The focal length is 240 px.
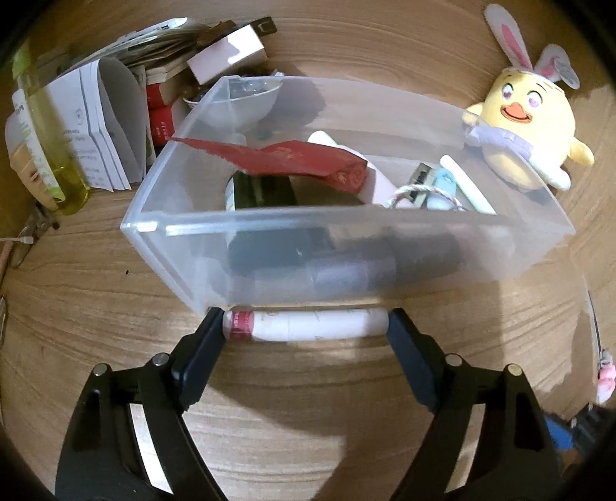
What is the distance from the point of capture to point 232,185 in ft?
0.41

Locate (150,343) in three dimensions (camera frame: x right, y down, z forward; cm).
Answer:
(-9.0, 5.3, 10.6)

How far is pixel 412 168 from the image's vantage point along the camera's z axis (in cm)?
21.6

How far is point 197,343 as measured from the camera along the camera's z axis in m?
0.08

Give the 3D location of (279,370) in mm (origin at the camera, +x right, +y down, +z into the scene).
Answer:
(-15, 60, 108)

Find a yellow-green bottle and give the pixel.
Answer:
(50,154)

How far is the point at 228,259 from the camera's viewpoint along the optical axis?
0.249ft

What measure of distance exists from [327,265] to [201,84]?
0.22 metres

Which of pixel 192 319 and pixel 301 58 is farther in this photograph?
pixel 301 58

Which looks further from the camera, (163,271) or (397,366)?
(397,366)

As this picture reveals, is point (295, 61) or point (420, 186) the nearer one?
point (420, 186)

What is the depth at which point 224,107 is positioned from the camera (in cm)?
14.6

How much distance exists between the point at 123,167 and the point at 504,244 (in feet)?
0.92

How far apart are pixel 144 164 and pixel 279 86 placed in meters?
0.15

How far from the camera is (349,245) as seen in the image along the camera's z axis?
0.08 m

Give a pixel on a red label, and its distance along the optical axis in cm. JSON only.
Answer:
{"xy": [241, 324], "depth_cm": 10.5}

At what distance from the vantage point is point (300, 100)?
0.17m

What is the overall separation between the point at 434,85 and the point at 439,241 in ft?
1.02

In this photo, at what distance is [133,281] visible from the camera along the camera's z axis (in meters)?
0.13

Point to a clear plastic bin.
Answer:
(347, 231)
